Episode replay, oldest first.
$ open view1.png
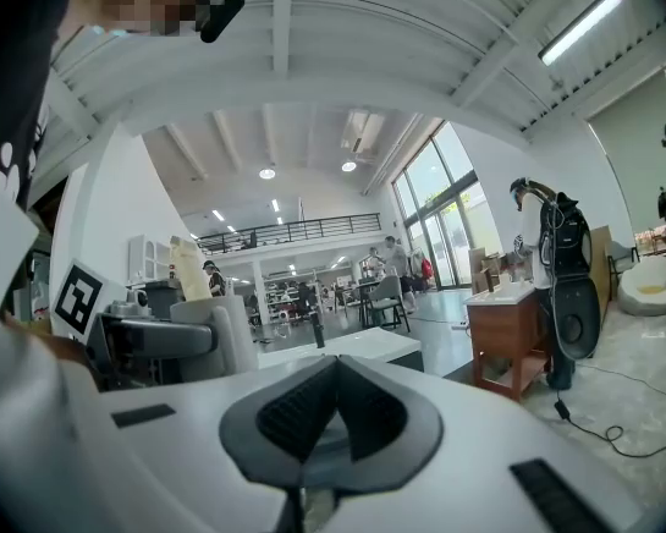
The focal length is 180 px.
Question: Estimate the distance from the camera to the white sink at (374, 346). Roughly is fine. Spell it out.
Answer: seventy-three centimetres

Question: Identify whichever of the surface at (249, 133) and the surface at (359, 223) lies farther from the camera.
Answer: the surface at (359, 223)

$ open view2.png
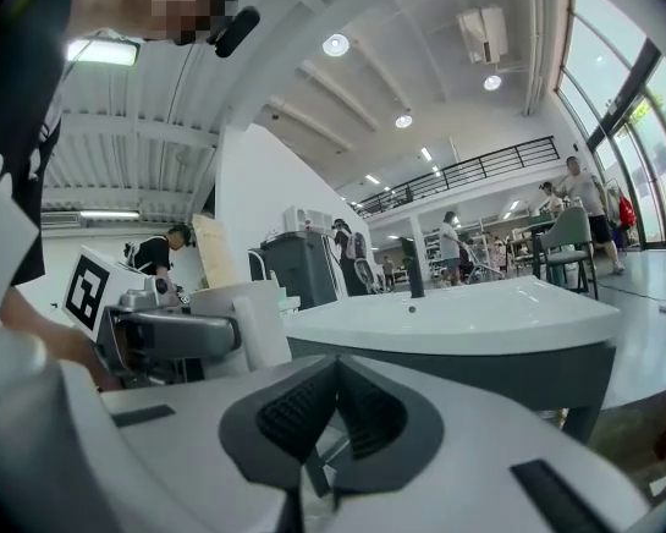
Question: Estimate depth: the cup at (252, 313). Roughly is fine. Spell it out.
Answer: thirteen centimetres

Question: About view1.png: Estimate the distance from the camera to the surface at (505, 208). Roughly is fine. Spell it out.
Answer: two hundred seventy-three centimetres

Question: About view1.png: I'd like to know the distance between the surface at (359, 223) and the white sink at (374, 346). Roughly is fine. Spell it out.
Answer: seven hundred six centimetres

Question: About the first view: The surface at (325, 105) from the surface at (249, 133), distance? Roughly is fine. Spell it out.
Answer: two hundred seventy-eight centimetres

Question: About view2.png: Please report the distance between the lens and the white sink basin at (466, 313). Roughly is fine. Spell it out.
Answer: twenty-seven centimetres

